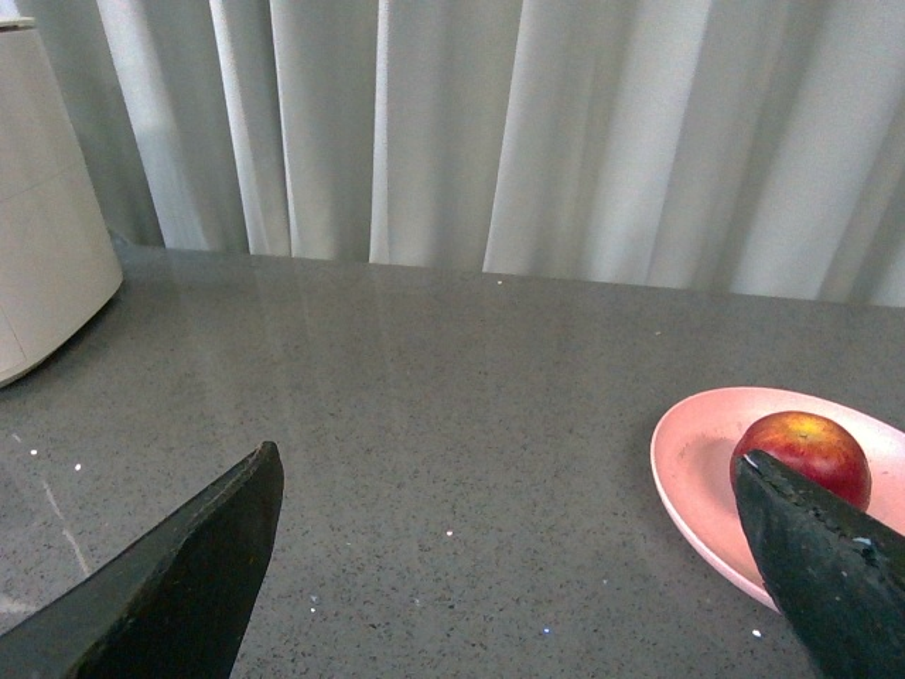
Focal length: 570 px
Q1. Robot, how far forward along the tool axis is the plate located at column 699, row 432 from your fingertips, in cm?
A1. About 28.9 cm.

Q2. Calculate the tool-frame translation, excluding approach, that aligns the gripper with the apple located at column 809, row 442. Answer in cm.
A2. Go 22.1 cm right and 16.2 cm down.

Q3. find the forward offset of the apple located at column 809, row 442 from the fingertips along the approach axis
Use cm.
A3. Approx. 20.2 cm.

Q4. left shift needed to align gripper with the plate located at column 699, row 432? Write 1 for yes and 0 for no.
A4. 0

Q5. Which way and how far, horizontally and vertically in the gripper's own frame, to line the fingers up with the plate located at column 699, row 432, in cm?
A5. Move 19.6 cm right and 22.3 cm down.

